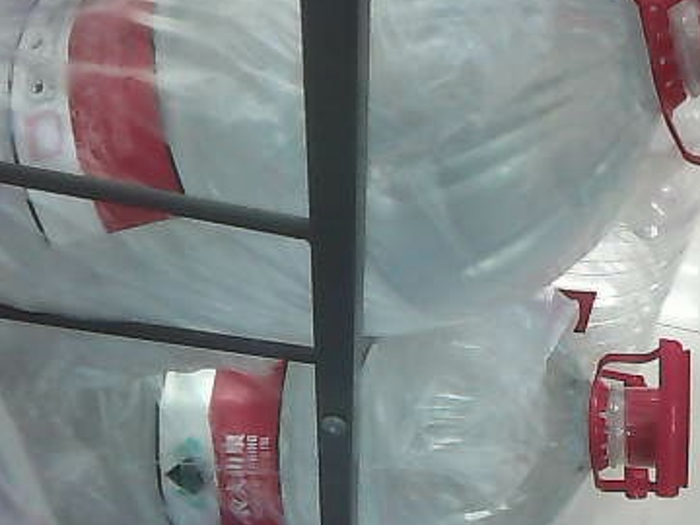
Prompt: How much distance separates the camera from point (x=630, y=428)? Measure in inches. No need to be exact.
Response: 25 inches

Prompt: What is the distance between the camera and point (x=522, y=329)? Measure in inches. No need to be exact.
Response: 25 inches

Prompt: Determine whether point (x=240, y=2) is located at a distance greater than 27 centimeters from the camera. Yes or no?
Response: yes

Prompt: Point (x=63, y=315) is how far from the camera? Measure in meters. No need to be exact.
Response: 0.51 meters

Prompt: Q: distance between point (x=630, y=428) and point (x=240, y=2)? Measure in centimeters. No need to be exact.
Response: 41 centimeters

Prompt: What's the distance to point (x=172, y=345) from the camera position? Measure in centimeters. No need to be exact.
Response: 50 centimeters

